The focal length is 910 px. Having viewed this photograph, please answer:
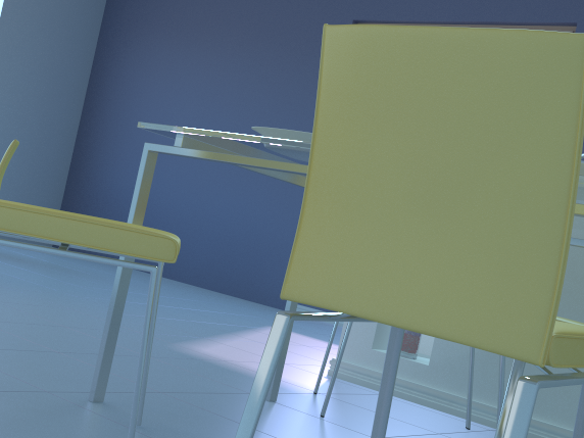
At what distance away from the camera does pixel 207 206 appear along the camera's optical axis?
21.4 feet

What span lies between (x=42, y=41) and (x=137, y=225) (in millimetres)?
5783

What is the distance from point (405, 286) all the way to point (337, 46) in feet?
1.06

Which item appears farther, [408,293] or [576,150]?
[408,293]

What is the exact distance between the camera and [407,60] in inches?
44.1

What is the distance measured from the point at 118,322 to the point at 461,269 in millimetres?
977

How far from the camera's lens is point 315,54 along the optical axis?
20.3 ft

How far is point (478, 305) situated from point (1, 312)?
2.13m

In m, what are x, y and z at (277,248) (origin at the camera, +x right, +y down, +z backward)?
(-0.10, 0.20, -6.12)

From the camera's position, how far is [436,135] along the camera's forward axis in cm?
111

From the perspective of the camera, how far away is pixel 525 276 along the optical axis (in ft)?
3.49

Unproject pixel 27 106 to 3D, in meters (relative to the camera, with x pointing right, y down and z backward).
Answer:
(-2.09, -0.89, -7.02)

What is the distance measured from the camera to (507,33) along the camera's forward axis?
1.05 meters

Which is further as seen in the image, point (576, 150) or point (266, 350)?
point (266, 350)

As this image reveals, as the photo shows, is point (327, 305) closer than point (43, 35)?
Yes

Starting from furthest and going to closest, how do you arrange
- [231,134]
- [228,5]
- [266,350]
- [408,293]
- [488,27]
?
1. [228,5]
2. [488,27]
3. [231,134]
4. [266,350]
5. [408,293]

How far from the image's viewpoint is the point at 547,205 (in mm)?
1055

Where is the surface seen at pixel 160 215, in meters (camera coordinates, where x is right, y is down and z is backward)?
(-0.99, -0.02, -6.78)

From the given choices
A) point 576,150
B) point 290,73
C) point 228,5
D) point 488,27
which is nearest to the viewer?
point 576,150

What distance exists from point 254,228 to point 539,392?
3649 mm

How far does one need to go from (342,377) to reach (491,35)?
7.29ft

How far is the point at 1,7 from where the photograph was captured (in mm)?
6701

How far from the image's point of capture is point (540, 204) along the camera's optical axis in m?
1.06
